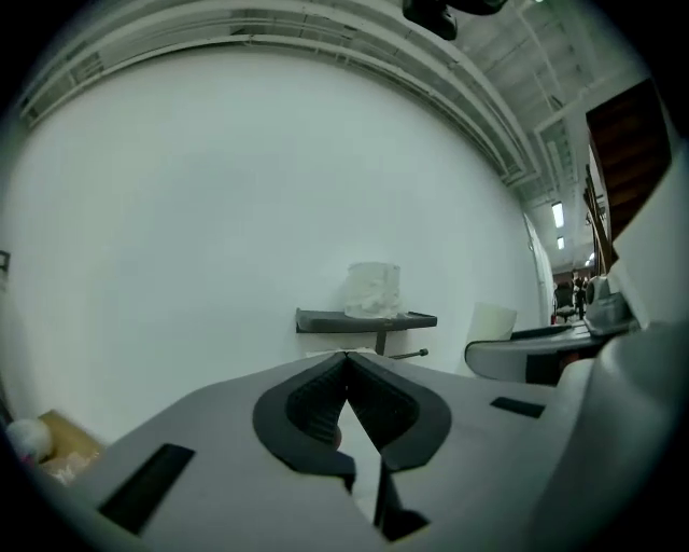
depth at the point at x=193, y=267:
24.7 centimetres
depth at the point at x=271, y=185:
33.4 centimetres
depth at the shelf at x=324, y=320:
22.2 centimetres
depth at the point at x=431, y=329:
42.7 centimetres
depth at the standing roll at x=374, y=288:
26.2 centimetres
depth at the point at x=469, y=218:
67.5 centimetres
